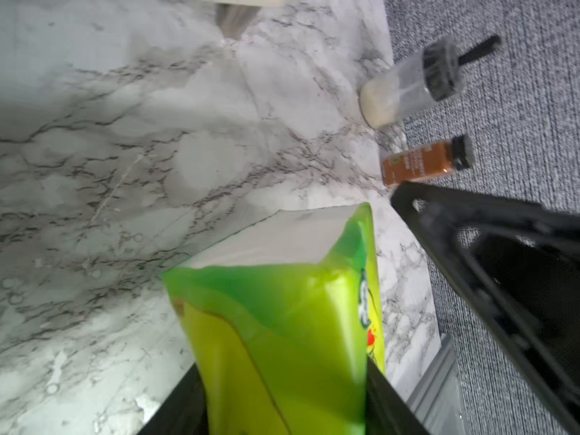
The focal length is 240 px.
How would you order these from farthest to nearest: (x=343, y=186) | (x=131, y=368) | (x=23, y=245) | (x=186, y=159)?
(x=343, y=186) > (x=186, y=159) > (x=131, y=368) > (x=23, y=245)

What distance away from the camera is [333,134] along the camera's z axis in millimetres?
295

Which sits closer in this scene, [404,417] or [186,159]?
[404,417]

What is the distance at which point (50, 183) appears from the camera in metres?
0.12

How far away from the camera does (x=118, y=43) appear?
0.15 m

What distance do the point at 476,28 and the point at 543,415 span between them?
59.1 centimetres

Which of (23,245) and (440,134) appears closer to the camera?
(23,245)

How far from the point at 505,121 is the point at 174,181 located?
486 mm

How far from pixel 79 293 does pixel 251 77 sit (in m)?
0.20

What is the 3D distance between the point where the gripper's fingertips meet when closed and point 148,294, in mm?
100

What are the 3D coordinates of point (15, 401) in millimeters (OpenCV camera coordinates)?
(-128, 80, 106)

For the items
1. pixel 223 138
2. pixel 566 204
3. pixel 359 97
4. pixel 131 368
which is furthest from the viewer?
pixel 566 204

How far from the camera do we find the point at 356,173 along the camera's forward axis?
12.70 inches

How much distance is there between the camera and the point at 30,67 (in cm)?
12.0

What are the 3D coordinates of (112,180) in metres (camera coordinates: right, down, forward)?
(-0.106, -0.020, 0.140)

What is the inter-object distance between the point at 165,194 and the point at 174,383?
0.12 metres

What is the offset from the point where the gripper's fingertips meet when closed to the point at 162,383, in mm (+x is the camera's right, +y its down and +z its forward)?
(-76, 46, 54)

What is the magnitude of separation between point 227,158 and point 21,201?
0.12 metres

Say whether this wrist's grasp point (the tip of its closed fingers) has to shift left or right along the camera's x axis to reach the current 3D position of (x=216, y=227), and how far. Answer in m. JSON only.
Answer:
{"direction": "left", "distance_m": 0.052}

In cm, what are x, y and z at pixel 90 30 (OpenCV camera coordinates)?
(-11.7, -10.2, 13.9)

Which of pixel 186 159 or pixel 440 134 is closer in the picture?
pixel 186 159

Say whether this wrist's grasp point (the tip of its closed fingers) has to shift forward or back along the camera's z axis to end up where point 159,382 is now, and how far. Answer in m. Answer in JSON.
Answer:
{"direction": "forward", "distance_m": 0.053}

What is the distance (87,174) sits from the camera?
132mm

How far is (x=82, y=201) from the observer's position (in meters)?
0.13

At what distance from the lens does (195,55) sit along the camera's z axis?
18.2 cm

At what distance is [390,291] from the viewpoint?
1.175ft

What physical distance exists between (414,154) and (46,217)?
0.37 metres
